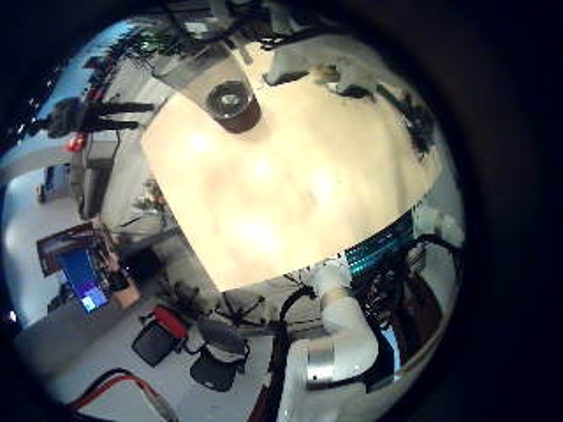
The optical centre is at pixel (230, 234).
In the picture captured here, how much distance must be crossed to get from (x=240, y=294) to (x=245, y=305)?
0.168m

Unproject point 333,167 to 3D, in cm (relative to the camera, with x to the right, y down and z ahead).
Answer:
(25.0, -16.0, 24.4)

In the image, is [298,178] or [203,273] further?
[203,273]

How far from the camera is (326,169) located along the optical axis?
25.3cm

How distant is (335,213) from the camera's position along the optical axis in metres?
0.273

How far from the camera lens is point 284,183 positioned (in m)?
0.304

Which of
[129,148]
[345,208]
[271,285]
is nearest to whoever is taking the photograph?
[345,208]

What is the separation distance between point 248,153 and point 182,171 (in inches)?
9.08

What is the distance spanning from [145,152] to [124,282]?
0.839 metres

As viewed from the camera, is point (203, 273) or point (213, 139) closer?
point (213, 139)

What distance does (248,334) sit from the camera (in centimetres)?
145.6

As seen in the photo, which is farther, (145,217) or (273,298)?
(145,217)

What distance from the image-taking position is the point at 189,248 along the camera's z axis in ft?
4.958

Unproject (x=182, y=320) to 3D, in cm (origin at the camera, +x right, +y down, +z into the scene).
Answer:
(-56.1, 102.9, 132.1)

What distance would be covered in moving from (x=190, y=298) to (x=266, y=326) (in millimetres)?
1049

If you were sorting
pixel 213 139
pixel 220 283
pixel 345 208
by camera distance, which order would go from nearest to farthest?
pixel 345 208
pixel 213 139
pixel 220 283

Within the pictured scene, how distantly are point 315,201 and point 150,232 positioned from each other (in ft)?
6.050

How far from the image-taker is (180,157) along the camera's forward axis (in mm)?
392

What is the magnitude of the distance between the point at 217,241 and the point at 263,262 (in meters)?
0.161

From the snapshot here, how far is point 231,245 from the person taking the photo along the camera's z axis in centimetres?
41.4

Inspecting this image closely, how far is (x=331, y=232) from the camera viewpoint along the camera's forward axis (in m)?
0.289

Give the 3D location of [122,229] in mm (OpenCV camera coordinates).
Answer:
(-1832, -75, 1855)

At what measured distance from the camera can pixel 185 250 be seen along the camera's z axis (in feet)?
5.066
